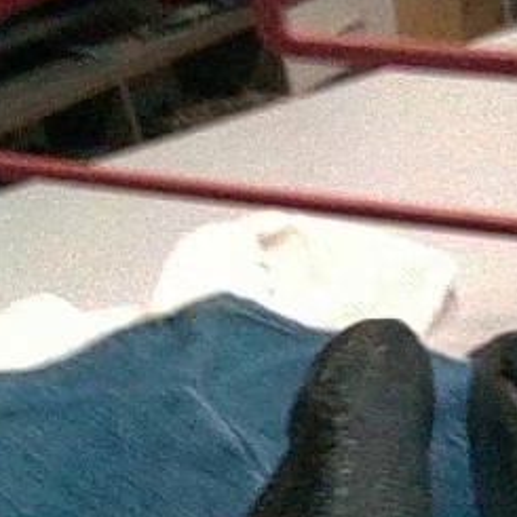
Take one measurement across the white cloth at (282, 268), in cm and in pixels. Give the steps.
Physical span ≈ 13.3 cm
Opposite edges: (167, 258), (453, 283)
Span in pixels = sqrt((453 - 167)^2 + (283 - 258)^2) = 287 px
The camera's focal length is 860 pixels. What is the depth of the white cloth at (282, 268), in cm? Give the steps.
Depth = focal length * physical span / span in pixels = 860 * 13.3 / 287 = 39.9 cm
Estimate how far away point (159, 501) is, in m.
0.175
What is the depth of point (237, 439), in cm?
18.6
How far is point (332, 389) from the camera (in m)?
0.078
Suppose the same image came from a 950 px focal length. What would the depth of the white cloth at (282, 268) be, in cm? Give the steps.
Depth = focal length * physical span / span in pixels = 950 * 13.3 / 287 = 44.0 cm
